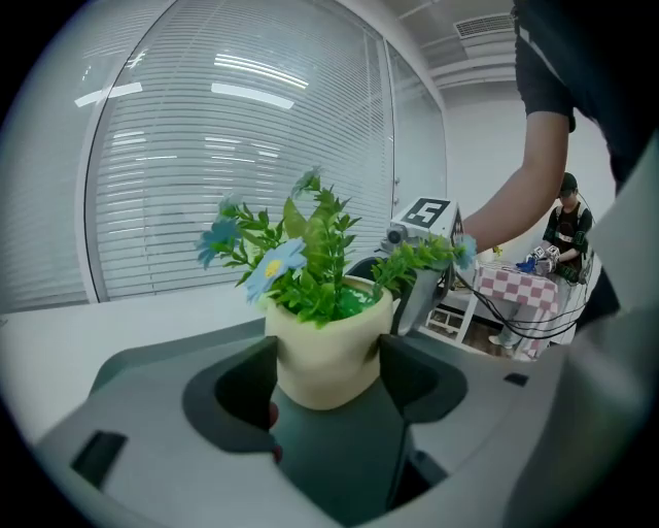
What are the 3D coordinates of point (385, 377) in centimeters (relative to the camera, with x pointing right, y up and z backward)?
(3.3, -6.4, -7.5)

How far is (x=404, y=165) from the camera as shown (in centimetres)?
58.5

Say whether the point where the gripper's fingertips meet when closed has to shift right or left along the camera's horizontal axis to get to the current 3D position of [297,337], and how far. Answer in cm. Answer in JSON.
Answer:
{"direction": "left", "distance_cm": 2.5}

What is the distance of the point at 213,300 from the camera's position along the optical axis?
0.28 meters

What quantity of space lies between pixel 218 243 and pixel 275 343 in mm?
70

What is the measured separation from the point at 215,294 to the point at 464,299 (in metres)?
1.38

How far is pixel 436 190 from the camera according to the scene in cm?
83.2

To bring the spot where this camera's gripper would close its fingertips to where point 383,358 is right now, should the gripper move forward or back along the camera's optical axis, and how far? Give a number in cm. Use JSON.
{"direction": "back", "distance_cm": 3.2}

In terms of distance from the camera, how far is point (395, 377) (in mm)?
67

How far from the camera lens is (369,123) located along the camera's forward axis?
0.43 metres

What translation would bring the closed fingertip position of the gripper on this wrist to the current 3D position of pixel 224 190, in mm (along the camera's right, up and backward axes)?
(-230, 216, -168)

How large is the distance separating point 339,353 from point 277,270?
54 millimetres

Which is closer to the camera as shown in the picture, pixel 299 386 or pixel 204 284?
pixel 299 386

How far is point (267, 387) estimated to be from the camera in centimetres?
6.4

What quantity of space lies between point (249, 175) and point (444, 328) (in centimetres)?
143.3

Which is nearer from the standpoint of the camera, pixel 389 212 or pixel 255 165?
pixel 255 165

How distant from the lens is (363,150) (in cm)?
44.6

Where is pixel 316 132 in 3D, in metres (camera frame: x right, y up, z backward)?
(-0.032, 0.362, -0.345)

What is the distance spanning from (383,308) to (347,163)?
0.48 meters

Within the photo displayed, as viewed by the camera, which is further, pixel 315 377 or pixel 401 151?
pixel 401 151

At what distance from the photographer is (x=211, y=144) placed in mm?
228

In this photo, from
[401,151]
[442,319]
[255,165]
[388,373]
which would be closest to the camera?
[388,373]

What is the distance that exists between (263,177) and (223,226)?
0.30m

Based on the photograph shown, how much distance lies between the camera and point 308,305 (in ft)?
0.27

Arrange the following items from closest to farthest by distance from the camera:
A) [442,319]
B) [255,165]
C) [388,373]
1. [388,373]
2. [255,165]
3. [442,319]

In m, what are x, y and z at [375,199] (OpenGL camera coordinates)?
(0.171, 0.242, -0.529)

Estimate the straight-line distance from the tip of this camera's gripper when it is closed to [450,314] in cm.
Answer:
129.7
